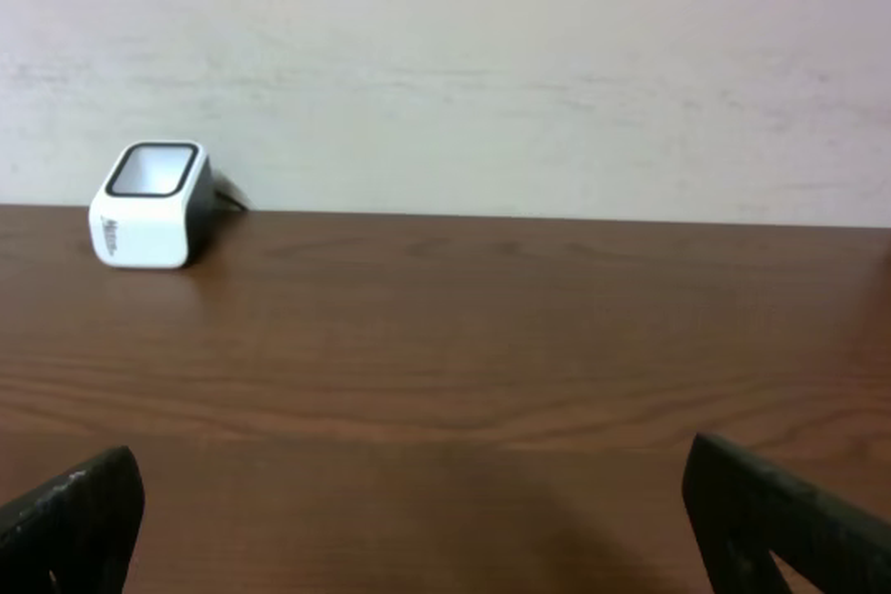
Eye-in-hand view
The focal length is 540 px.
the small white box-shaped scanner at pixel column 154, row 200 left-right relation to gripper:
left
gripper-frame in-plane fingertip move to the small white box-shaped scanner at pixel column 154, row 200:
left 9 in; down 2 in
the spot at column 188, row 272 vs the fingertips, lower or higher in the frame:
higher
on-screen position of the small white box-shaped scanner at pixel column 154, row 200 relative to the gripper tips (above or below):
above
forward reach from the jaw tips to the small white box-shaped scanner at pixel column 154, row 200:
15 in
